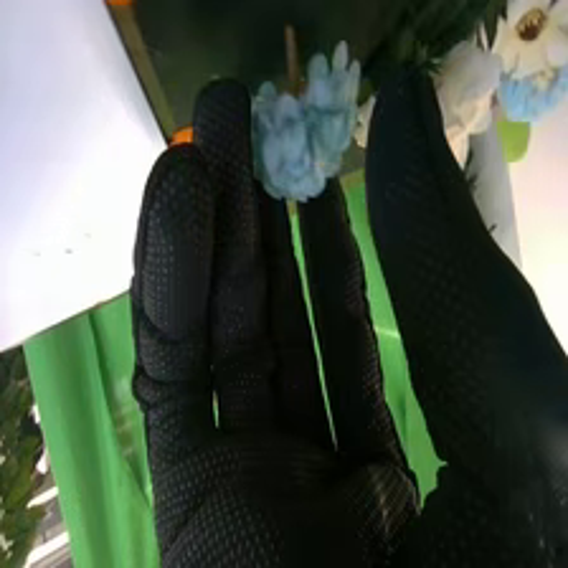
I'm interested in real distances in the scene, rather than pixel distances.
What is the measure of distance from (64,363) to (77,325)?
9.7 centimetres

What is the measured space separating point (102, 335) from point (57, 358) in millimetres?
171

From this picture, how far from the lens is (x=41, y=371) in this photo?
114.7 cm

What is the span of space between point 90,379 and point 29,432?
5.947 feet

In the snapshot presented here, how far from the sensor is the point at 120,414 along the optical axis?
4.018 feet

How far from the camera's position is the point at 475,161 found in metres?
2.34

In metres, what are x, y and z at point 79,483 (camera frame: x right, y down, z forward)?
(-0.855, 0.468, 1.173)

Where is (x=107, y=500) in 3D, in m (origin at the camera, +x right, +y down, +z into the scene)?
(-0.758, 0.521, 1.201)

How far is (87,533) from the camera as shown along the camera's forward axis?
46.24 inches

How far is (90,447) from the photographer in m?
1.19

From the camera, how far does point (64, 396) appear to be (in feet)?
3.83

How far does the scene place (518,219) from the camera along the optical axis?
7.342 ft

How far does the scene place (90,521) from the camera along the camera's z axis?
117.9 cm

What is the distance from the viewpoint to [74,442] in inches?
46.17

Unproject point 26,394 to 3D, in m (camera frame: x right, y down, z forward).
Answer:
(-2.089, 0.508, 2.282)

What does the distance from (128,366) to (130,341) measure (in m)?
0.06
